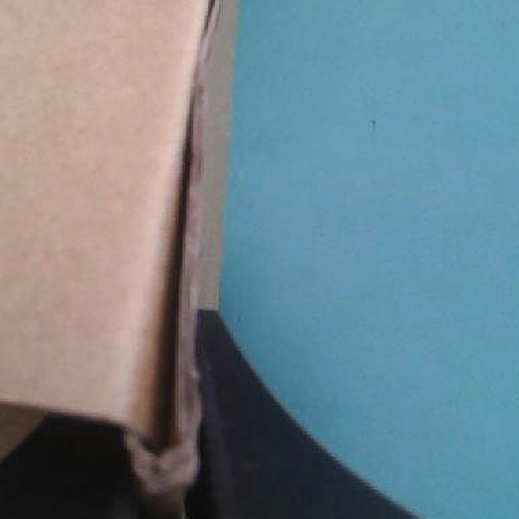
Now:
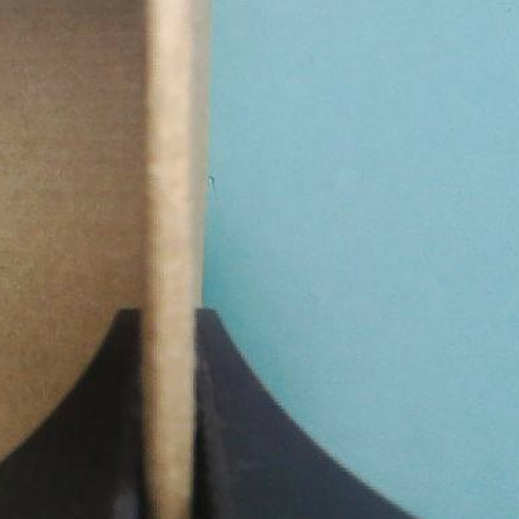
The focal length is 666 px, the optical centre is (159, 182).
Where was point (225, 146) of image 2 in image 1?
[391, 81]
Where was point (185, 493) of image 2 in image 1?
moved
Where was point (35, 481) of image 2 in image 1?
on the gripper
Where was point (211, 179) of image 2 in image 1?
[370, 112]
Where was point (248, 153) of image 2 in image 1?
[416, 92]
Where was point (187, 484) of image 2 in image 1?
moved
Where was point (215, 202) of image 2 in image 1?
[370, 136]
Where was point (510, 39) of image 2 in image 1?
out of view
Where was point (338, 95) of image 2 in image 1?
out of view
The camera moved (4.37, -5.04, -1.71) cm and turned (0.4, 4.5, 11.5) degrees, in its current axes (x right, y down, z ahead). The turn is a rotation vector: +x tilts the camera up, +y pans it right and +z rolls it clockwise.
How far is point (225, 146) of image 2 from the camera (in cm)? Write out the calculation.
Match in image 1: (391, 81)
Lens distortion: small
Corrected for the turn = (391, 81) rotated by (-0.4, -4.5, -11.5) degrees = (310, 50)
Disparity in y = 50 - 146 = -96 px
Pixels from centre = 50 - 182 = -132 px
Depth = (focal length * move down - pixels from centre * move ahead) / disparity = (666 * (-5.04) - (-132) * (-1.71)) / (-96) = (-3356.64 - 225.72) / (-96) = -3582.36 / (-96) = 37.3 cm
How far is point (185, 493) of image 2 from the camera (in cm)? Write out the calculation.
Match in image 1: it moved, so can't triangulate
Depth by eye ~ 8.4 cm
